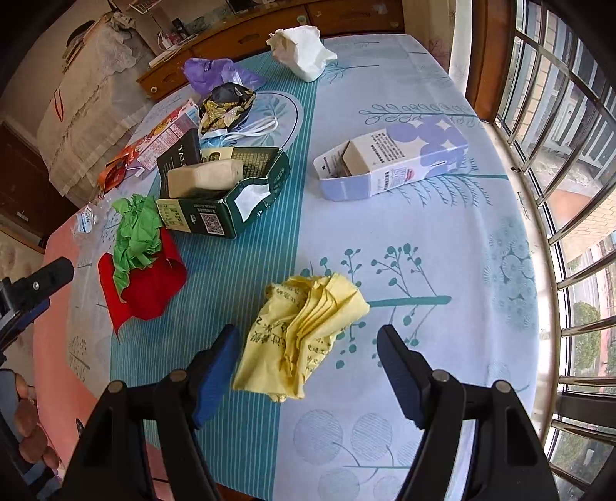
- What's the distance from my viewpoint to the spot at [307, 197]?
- 18.1 cm
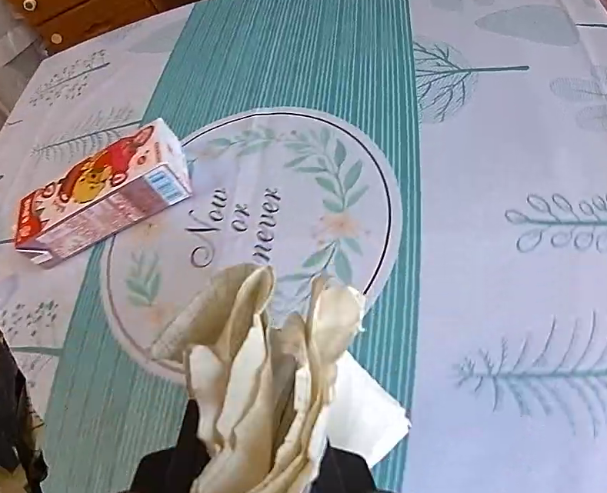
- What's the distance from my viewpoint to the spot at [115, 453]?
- 23.7 cm
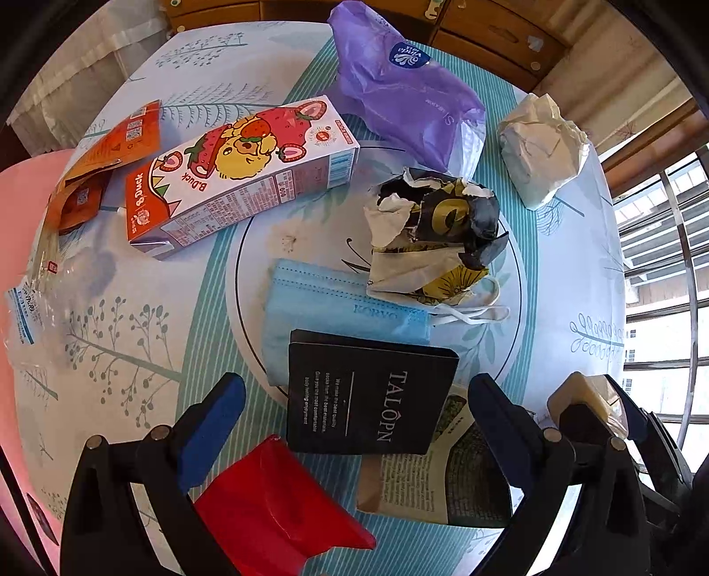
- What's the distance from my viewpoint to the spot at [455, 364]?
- 10.5 cm
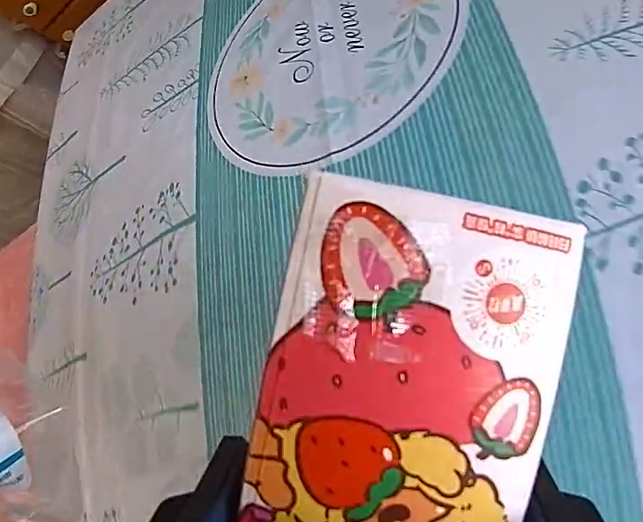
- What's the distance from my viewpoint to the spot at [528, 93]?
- 25.7 cm
